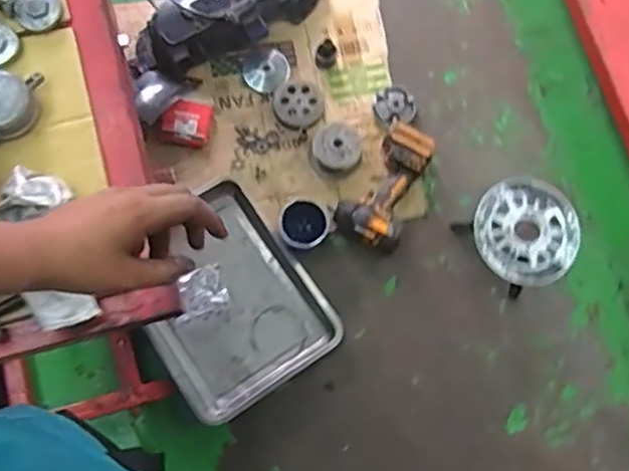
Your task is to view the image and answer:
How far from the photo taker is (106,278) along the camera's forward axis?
47.8 centimetres

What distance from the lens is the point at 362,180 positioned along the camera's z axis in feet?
4.926

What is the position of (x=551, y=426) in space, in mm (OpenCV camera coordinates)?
(498, 402, 1368)

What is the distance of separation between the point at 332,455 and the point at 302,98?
794 mm

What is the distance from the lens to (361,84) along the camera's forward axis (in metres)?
1.550

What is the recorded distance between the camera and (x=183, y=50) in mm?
1477

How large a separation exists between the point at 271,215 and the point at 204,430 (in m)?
0.490

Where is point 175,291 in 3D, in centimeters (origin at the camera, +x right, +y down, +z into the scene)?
(-15.8, 6.4, 72.9)

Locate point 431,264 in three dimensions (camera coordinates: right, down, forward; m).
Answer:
(0.261, 0.065, 1.448)

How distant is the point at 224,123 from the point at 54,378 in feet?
2.202

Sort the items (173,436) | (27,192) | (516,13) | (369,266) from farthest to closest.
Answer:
(516,13) > (369,266) > (173,436) > (27,192)

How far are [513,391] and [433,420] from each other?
0.611ft

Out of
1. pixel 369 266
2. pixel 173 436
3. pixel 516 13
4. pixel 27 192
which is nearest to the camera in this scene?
pixel 27 192

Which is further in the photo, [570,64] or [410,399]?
[570,64]

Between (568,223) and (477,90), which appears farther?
(477,90)

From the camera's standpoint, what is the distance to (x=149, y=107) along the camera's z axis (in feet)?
4.886

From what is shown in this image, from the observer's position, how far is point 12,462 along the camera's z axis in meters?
0.285

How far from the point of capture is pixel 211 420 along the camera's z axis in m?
1.290

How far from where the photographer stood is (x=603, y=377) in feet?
4.603

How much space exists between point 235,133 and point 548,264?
741 mm

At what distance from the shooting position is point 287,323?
1381 mm

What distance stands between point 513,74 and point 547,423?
81.4 cm

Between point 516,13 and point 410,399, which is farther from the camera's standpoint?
point 516,13
